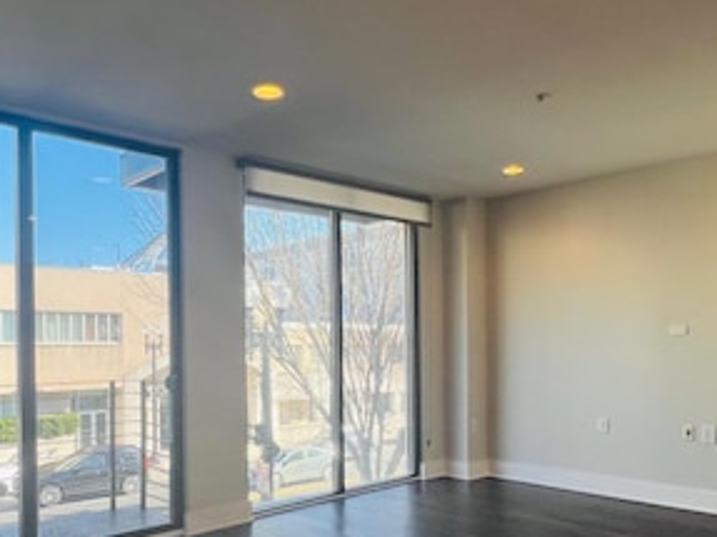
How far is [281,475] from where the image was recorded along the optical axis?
16.0ft

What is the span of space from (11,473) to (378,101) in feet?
9.29

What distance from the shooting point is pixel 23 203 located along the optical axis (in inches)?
148

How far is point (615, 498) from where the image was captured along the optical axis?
504 centimetres

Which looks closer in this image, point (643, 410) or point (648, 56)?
point (648, 56)

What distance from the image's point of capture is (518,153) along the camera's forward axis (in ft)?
15.8

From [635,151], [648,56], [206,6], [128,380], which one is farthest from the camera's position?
[635,151]

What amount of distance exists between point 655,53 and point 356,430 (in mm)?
3457

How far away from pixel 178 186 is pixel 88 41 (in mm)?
1491

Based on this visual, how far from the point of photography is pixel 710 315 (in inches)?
187

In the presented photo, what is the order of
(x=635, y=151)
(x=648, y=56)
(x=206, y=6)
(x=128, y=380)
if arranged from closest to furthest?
(x=206, y=6), (x=648, y=56), (x=128, y=380), (x=635, y=151)

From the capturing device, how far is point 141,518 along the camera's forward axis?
13.1 feet

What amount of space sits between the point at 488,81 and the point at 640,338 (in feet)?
8.61

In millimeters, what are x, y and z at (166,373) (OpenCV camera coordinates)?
(-1235, 690, 4228)

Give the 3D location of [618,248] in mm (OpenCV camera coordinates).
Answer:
(1978, -114, 5290)

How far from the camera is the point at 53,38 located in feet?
9.62

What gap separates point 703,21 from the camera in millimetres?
2898

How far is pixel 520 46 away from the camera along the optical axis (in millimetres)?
3109

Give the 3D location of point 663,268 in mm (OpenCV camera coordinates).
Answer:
(2206, 36, 5016)

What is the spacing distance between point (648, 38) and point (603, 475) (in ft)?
11.3

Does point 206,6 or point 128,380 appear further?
point 128,380

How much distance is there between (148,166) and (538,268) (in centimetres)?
327

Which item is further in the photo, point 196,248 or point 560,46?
point 196,248
